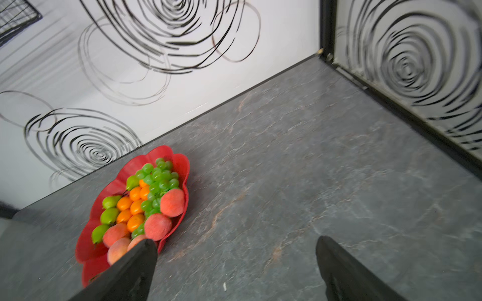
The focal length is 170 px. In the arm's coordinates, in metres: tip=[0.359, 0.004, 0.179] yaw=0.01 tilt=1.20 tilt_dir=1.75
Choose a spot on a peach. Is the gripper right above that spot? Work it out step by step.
Peach: at (173, 199)
Spot straight below the gripper: (287, 276)
Error right in the picture ≈ -0.154 m
Error up in the picture ≈ 0.100 m
Picture right, in the arm's axes = (cos(yaw), sin(yaw)) = (cos(0.01), sin(0.01)) = (1.000, 0.010)
Picture up, in the arm's axes = (-sin(yaw), cos(yaw)) = (-0.010, 1.000)
Move = error right × picture right + error up × picture up = -0.154 × (1.000, 0.010) + 0.100 × (-0.010, 1.000) = (-0.155, 0.098) m
New position = tip + move = (0.359, 0.004) + (-0.155, 0.098) = (0.204, 0.102) m
Length of the move = √((-0.155)² + 0.098²) = 0.183 m
Lined up (within 0.02 m)? 0.183 ≥ 0.02, so no
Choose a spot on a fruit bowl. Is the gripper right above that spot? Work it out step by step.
Fruit bowl: at (91, 254)
Spot straight below the gripper: (287, 276)
Error right in the picture ≈ -0.339 m
Error up in the picture ≈ 0.041 m
Picture right, in the arm's axes = (cos(yaw), sin(yaw)) = (cos(0.01), sin(0.01)) = (1.000, 0.010)
Picture up, in the arm's axes = (-sin(yaw), cos(yaw)) = (-0.010, 1.000)
Move = error right × picture right + error up × picture up = -0.339 × (1.000, 0.010) + 0.041 × (-0.010, 1.000) = (-0.339, 0.038) m
New position = tip + move = (0.359, 0.004) + (-0.339, 0.038) = (0.020, 0.042) m
Length of the move = √((-0.339)² + 0.038²) = 0.341 m
Lined up (within 0.02 m)? 0.341 ≥ 0.02, so no
